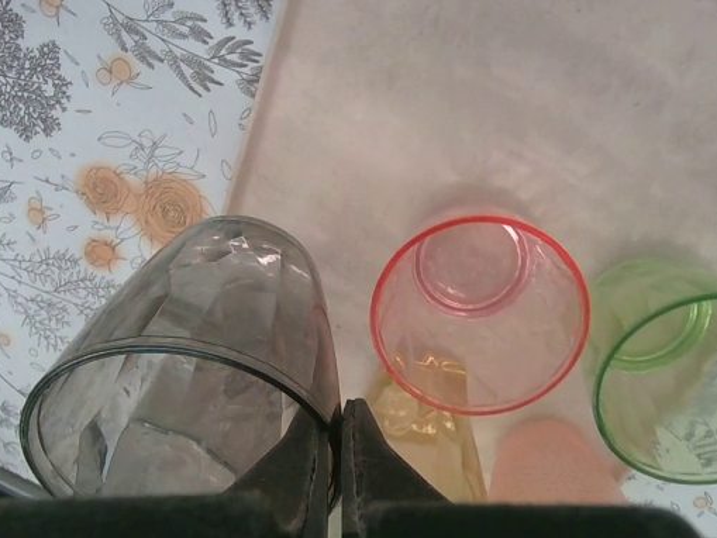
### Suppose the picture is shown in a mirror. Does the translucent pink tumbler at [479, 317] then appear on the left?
yes

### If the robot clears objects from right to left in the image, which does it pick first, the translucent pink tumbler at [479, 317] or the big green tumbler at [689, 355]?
the big green tumbler

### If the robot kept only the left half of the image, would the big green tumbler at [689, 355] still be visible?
no

